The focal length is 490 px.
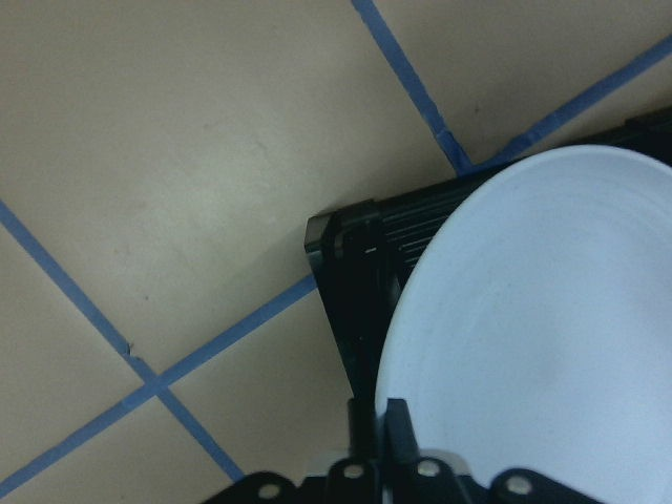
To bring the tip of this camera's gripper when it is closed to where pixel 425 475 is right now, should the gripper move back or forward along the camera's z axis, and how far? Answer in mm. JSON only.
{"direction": "back", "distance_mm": 50}

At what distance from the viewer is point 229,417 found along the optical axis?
1.034 ft

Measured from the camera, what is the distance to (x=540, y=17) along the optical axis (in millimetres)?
261

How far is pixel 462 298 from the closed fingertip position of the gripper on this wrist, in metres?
0.068

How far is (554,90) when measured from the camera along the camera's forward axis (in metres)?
0.270

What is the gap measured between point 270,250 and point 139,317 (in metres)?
0.091

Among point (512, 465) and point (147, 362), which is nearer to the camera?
point (512, 465)

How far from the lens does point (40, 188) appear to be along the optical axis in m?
0.275

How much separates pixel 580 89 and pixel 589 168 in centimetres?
10.4

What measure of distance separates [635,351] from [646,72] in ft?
0.517

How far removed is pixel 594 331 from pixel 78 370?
0.957ft

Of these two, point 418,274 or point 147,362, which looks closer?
point 418,274

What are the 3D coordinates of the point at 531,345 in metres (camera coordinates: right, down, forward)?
(0.083, 0.040, 0.210)

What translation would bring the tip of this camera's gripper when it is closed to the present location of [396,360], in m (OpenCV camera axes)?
(0.010, -0.016, 0.030)

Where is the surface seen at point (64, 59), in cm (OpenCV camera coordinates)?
(-14.7, -10.4, 25.9)

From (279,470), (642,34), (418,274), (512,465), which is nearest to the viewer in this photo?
(418,274)

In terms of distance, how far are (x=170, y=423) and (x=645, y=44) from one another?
360mm

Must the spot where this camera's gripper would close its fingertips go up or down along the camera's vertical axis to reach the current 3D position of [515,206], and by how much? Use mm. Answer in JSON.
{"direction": "up", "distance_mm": 76}

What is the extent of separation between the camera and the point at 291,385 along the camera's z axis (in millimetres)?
310

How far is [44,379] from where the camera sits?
0.304 metres

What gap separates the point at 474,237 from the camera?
0.192 meters

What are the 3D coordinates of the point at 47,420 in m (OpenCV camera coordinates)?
(-0.187, 0.107, 0.311)

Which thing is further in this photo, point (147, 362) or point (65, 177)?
point (147, 362)

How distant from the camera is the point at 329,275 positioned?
243 mm

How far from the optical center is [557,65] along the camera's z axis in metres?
0.267

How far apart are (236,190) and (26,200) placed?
0.119 metres

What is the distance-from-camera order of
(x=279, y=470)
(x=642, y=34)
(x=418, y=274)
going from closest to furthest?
(x=418, y=274), (x=642, y=34), (x=279, y=470)
